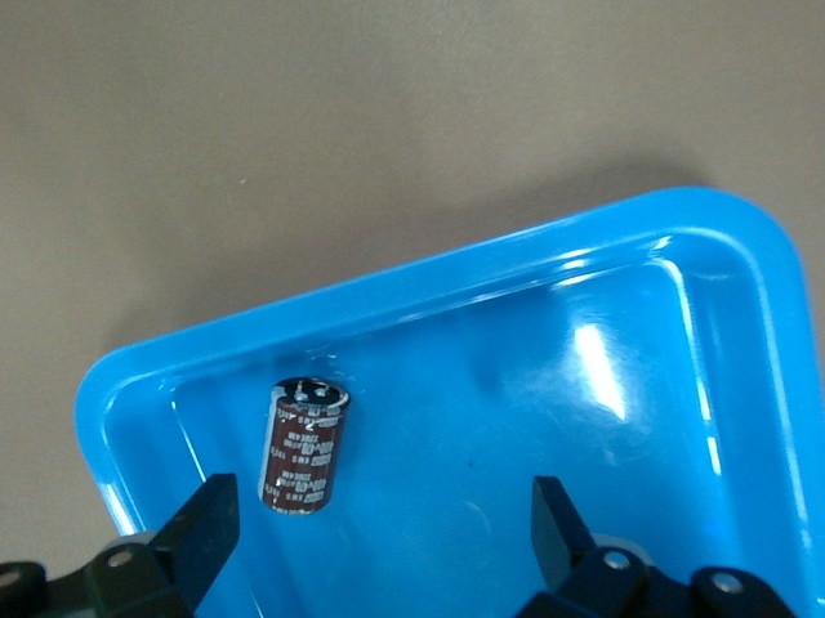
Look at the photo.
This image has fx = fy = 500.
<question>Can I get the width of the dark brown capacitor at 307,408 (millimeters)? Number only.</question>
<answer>26</answer>
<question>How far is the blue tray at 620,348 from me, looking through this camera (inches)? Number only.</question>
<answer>7.3</answer>
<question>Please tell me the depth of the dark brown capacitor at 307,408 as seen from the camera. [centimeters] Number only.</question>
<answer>17.8</answer>
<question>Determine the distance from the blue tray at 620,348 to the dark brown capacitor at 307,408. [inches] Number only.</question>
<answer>4.6</answer>
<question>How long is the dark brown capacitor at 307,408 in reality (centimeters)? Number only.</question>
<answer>5.1</answer>
